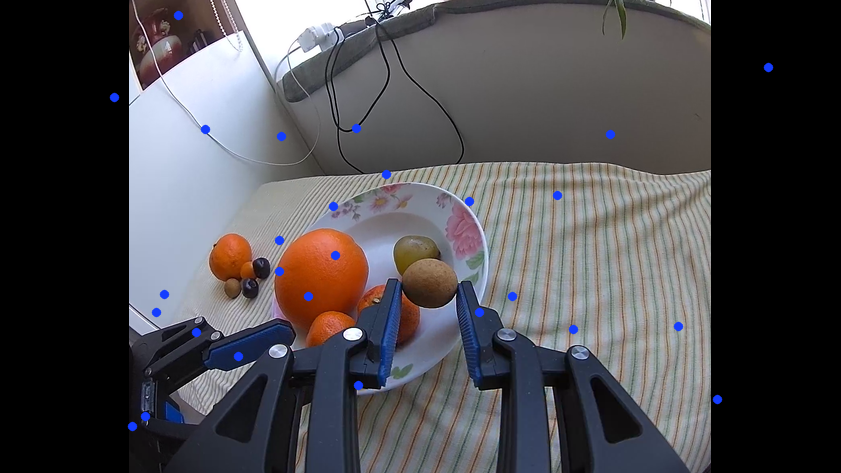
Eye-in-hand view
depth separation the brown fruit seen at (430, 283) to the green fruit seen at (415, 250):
5.7 cm
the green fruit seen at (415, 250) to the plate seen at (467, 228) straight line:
3.9 cm
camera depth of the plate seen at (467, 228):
16.6 cm
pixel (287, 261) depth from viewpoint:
15.0 cm
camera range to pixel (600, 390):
4.8 cm
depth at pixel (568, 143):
35.4 cm
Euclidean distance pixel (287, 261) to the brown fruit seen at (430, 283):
10.2 cm
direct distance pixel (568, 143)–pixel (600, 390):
42.3 cm
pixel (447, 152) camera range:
47.2 cm
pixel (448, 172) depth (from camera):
26.4 cm
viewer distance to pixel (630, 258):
12.9 cm
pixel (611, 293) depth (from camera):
12.4 cm
